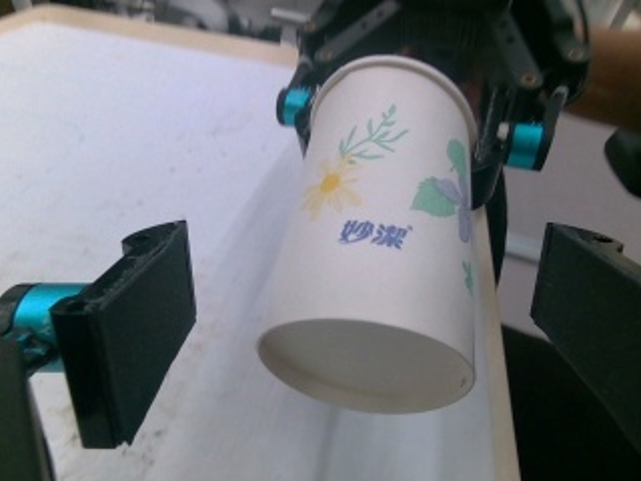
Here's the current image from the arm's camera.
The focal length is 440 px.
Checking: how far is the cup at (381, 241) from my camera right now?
The cup at (381, 241) appears at a camera distance of 84 mm.

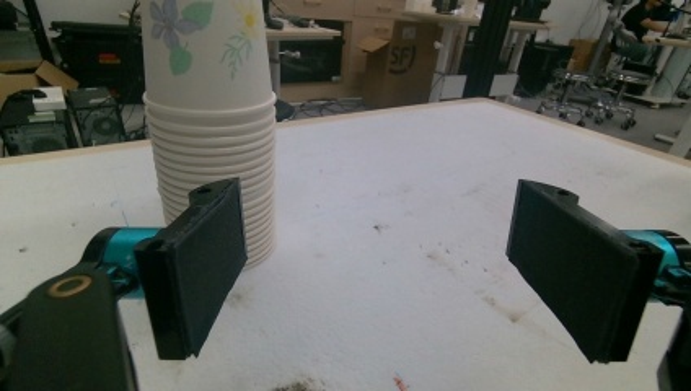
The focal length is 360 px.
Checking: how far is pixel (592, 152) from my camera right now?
Pixel (592, 152) appears at a camera distance of 506 mm.

